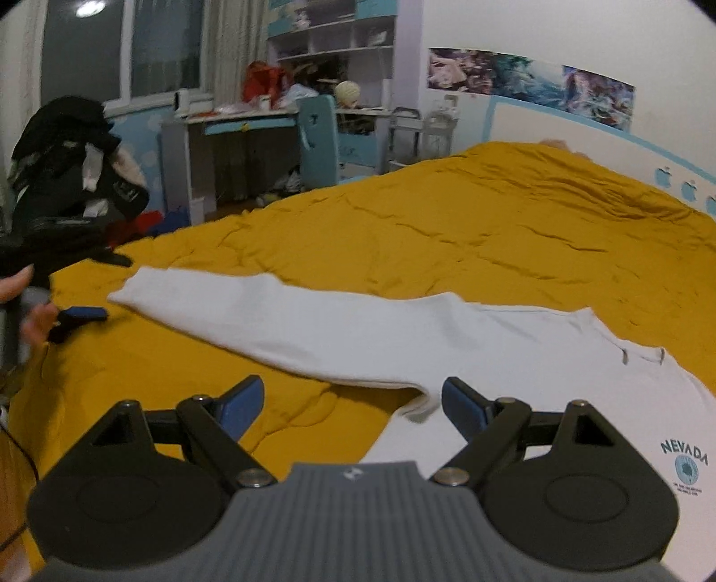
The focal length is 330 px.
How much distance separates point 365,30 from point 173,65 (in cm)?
165.7

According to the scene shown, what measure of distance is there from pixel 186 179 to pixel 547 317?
2324 mm

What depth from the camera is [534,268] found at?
0.671m

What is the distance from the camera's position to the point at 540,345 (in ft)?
1.457

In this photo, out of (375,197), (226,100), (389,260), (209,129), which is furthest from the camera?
(226,100)

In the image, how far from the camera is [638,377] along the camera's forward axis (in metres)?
0.392

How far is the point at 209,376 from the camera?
0.342m

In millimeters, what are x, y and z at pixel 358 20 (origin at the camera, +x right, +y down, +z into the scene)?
(2, -1918, 1726)

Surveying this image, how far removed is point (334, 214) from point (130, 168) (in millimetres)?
1927

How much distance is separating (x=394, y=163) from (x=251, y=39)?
1760mm

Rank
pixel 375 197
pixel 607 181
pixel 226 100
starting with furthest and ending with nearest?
pixel 226 100 > pixel 607 181 > pixel 375 197

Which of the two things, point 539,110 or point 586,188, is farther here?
point 539,110

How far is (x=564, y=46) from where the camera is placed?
126.4cm

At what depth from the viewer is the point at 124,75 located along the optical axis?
5.853 feet

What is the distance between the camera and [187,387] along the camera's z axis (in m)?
0.325

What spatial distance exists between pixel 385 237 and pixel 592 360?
1.525 ft

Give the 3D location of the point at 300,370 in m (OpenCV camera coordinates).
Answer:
(-0.061, 0.073, 0.354)

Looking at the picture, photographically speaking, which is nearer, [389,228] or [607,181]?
[389,228]

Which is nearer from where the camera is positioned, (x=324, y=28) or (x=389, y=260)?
(x=389, y=260)

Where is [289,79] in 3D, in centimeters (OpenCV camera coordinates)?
(-58.4, -190.0, 240.2)

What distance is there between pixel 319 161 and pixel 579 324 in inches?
46.45

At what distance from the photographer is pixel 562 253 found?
30.40 inches

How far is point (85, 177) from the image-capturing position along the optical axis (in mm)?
1488
